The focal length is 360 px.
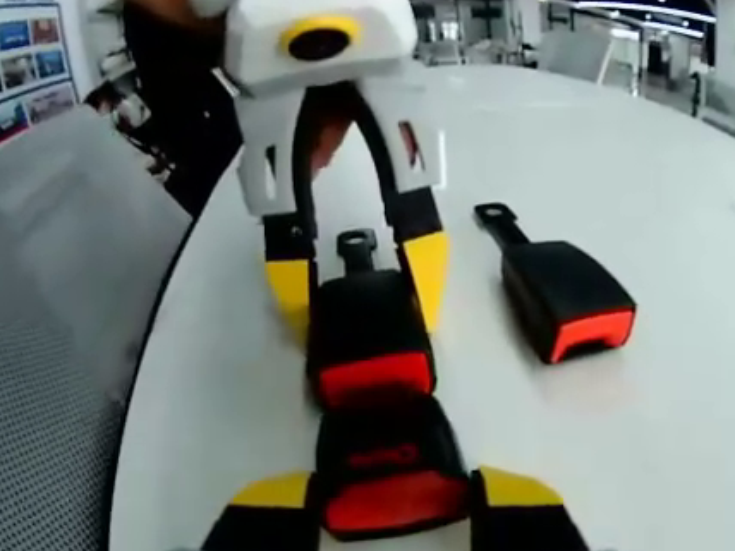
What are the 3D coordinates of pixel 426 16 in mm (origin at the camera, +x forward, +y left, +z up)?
(4663, -876, 4208)

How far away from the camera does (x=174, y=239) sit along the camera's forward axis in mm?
319

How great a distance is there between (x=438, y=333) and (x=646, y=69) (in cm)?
665.7

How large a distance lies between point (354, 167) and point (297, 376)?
28.6 cm

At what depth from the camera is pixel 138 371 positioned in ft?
0.679

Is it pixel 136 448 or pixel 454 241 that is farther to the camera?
pixel 454 241

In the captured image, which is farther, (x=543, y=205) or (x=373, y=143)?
(x=543, y=205)

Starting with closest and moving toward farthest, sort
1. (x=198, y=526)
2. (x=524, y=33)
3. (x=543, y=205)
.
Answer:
(x=198, y=526) → (x=543, y=205) → (x=524, y=33)

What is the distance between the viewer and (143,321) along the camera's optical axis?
237 millimetres

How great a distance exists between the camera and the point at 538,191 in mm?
294

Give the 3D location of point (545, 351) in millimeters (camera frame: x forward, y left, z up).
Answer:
(146, -80, -33)

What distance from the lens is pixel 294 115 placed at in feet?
0.509

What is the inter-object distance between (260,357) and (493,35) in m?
6.420

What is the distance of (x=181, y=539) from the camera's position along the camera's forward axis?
10.4 centimetres

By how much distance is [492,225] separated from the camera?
0.798 ft

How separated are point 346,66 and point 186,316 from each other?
18.5 cm

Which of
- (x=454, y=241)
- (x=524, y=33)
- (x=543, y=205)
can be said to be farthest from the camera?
(x=524, y=33)

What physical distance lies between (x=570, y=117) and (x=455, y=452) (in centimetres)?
63.9

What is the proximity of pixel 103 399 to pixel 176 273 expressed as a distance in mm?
128

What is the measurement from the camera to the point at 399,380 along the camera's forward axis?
0.432ft

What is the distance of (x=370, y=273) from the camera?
18.7cm

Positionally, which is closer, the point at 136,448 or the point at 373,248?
the point at 136,448

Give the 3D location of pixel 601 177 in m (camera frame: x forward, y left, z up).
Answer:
(0.312, -0.242, 0.109)
